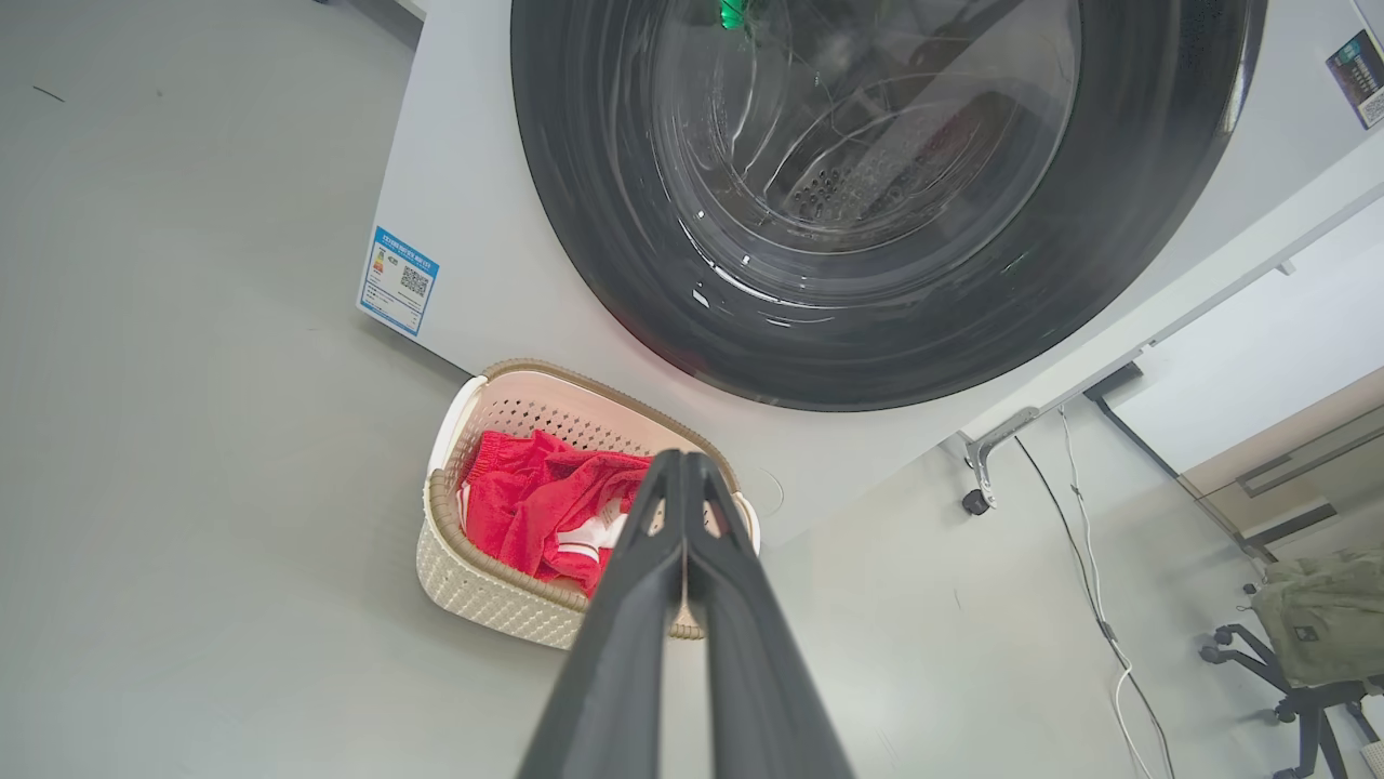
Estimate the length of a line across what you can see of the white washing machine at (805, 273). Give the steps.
Actual size ≈ 74.2 cm
Opposite edges: (362, 273), (1187, 273)
Apparent size = 1187 − 362 = 825 px
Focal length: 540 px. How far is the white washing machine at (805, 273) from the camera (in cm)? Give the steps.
Distance = focal length × actual size ÷ apparent size = 540 × 74.2 ÷ 825 = 48.6 cm
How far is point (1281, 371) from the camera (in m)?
2.658
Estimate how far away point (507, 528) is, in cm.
46.2
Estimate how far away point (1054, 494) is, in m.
1.627
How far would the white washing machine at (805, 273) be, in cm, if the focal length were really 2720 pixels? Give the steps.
Distance = focal length × actual size ÷ apparent size = 2720 × 74.2 ÷ 825 = 244.6 cm
